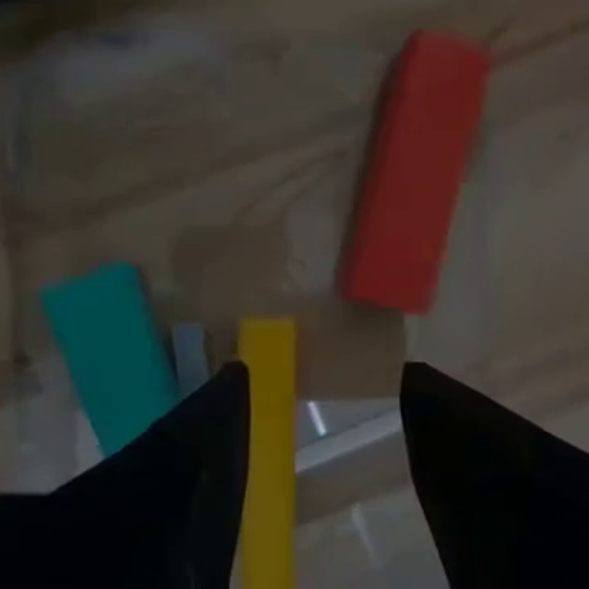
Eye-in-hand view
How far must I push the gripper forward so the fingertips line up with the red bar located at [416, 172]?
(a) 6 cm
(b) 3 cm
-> a
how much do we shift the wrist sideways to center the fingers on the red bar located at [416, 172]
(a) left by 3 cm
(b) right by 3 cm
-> b
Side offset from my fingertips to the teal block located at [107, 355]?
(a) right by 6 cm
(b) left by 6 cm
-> b
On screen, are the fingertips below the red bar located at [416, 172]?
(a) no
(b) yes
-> b
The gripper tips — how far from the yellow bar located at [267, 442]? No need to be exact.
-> 3 cm
